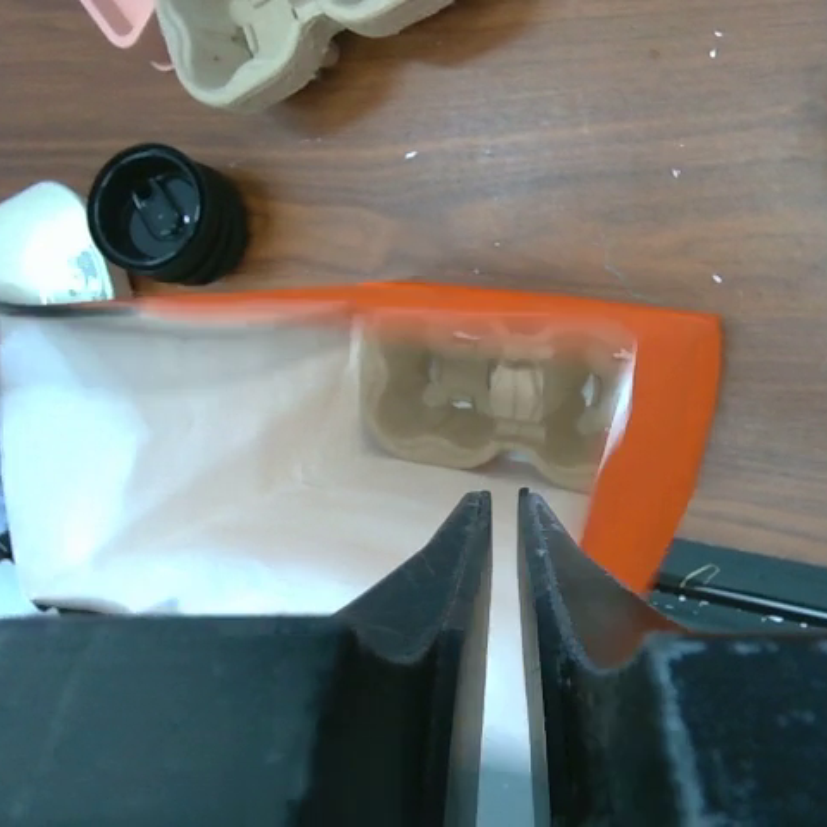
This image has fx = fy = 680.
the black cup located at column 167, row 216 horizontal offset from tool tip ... 9.4 inches to the left.
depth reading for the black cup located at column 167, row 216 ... 18.6 inches.
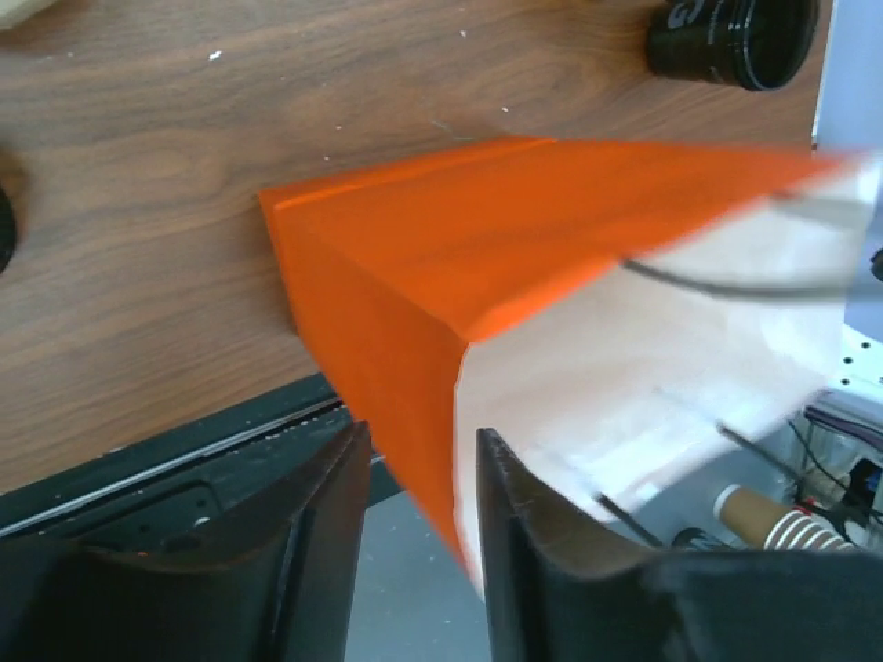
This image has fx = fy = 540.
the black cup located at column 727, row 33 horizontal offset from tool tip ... 8.6 inches to the right.
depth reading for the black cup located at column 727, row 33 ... 15.6 inches.
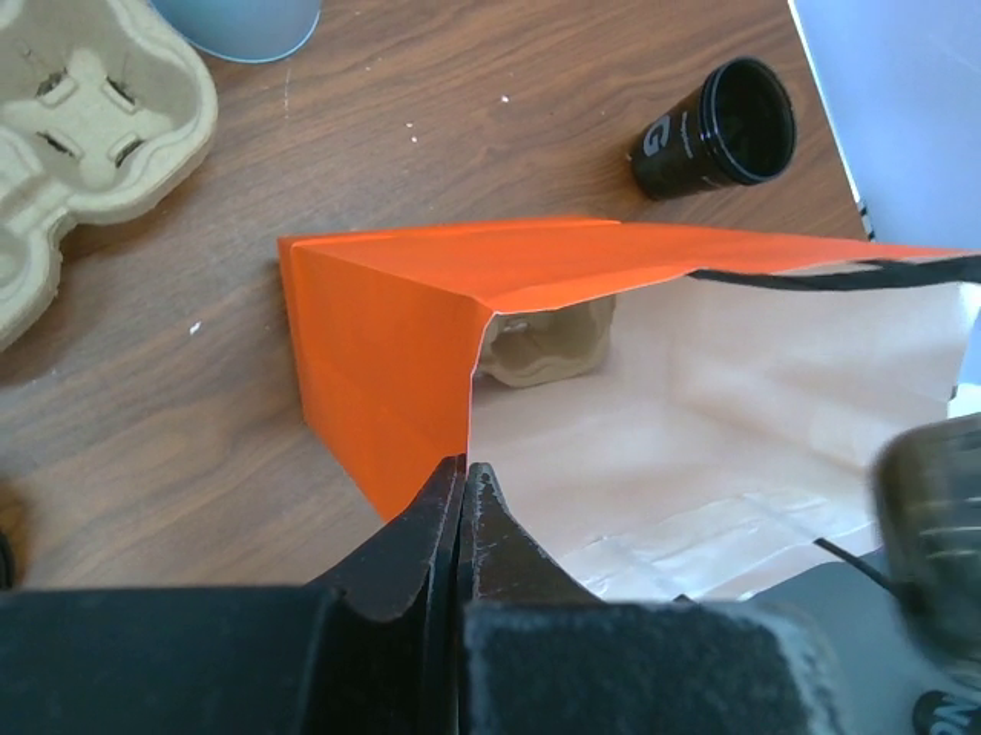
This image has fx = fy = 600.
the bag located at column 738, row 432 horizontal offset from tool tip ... 5.3 inches to the right.
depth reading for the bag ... 12.5 inches.
